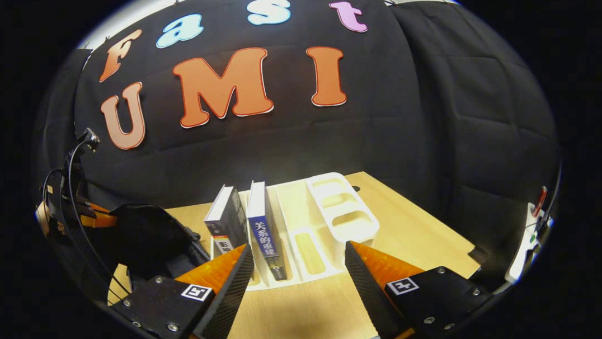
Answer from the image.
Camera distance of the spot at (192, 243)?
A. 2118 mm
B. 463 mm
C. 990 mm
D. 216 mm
B.
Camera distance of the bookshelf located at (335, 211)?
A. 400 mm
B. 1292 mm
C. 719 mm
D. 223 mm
A.
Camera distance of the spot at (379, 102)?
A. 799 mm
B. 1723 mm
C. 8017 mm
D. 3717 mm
A.
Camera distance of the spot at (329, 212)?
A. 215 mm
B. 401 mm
B.
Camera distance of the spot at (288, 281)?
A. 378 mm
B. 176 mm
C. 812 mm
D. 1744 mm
A.
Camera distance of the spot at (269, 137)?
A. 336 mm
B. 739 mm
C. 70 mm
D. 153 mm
B.
